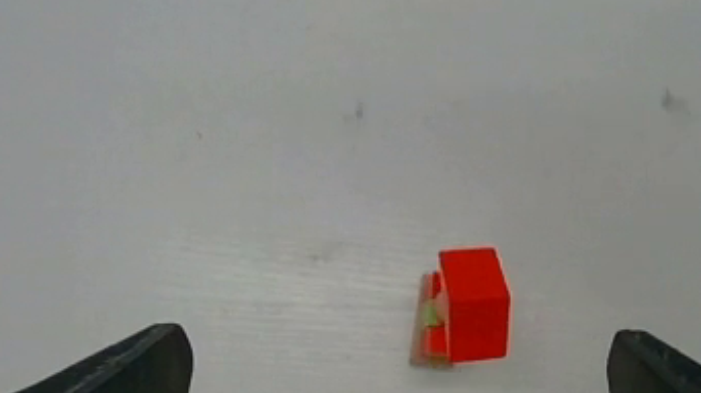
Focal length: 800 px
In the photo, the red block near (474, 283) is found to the right of the gripper.
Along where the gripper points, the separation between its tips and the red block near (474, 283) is 0.120 meters.
